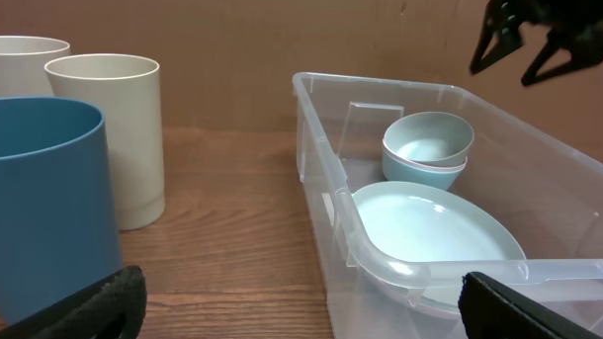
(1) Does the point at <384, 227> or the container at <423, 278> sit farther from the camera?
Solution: The point at <384, 227> is the more distant one.
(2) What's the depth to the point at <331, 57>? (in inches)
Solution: Depth: 22 inches.
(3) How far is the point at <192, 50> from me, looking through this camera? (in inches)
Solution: Roughly 21 inches from the viewpoint.
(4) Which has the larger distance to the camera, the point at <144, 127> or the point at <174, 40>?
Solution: Probably the point at <174, 40>.
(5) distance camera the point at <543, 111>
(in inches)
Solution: 27 inches, roughly.
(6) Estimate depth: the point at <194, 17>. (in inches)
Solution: I'd estimate 20 inches.
